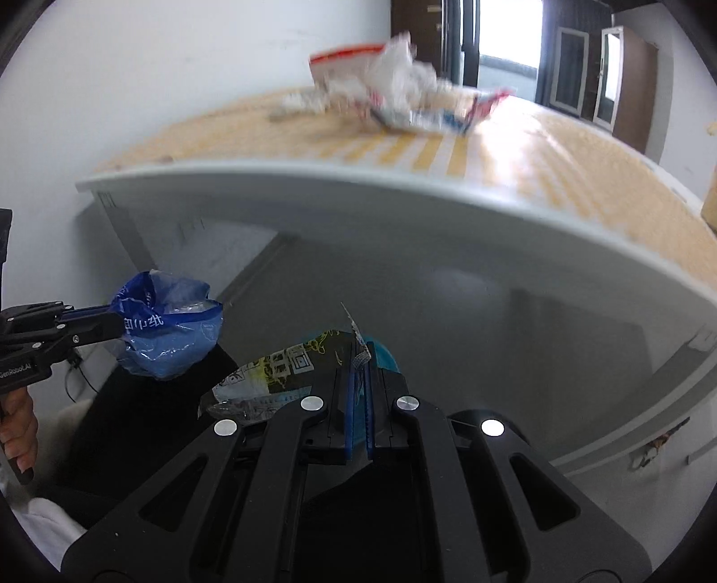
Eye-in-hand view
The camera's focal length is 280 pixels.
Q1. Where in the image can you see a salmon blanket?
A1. not found

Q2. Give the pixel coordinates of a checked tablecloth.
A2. no checked tablecloth visible

Q3. Does the photo show a white-edged table? Return a boolean.
A3. true

Q4. Point to the yellow-and-black snack wrapper.
A4. (278,372)

Q5. I need the actual distance from the blue wrapper at (170,332) to pixel (239,229), not the on-screen one.
A5. ~91.4 cm

Q6. Find the distance between pixel (158,197) and the camera.
A6. ~21.0 cm

Q7. For this image, is the camera closer to pixel (380,87) or not, when compared with pixel (409,213)? Return a boolean.
A7. false

